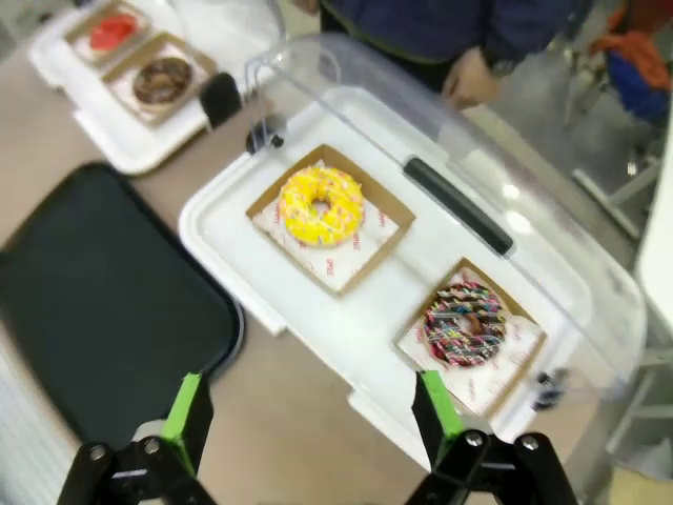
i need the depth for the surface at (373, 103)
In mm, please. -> 285 millimetres
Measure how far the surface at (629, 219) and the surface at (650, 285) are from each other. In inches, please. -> 55.3 inches
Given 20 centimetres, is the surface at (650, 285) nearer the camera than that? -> no
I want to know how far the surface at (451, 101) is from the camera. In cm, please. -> 61.7 centimetres
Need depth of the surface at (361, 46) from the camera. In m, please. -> 0.324 metres
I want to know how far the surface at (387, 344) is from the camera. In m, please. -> 0.402 metres
